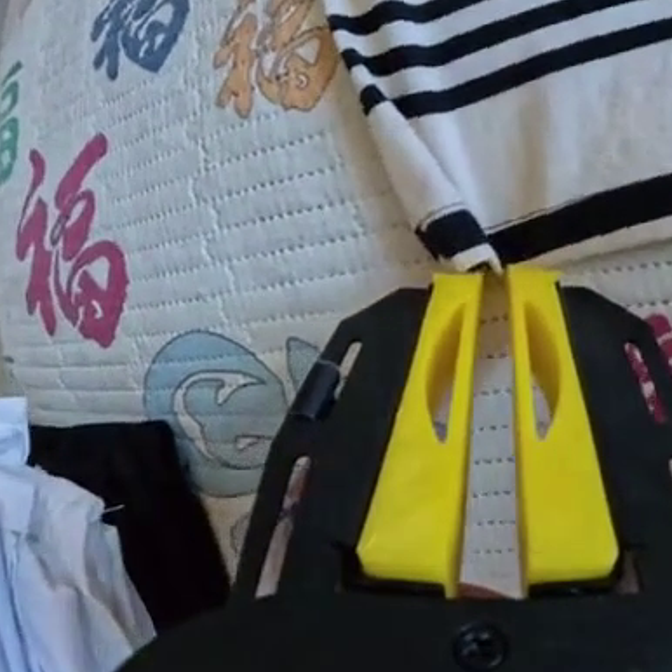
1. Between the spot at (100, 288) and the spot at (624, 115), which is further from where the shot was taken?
the spot at (100, 288)
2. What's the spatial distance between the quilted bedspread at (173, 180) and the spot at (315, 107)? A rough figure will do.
~8 centimetres
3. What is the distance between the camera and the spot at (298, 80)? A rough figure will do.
~18 centimetres
